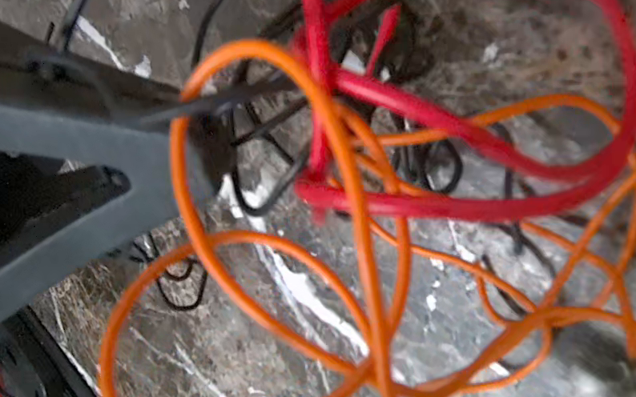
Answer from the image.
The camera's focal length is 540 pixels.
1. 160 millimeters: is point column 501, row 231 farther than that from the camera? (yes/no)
no
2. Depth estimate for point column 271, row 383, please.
193 millimeters
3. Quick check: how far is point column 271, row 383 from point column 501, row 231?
110 millimeters
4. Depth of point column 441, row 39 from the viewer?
119 millimeters
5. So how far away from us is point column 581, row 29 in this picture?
96 millimeters
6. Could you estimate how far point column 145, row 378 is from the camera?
265 millimeters
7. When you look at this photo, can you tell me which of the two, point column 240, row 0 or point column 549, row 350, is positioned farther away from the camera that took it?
point column 240, row 0
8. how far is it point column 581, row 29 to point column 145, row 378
237 millimeters
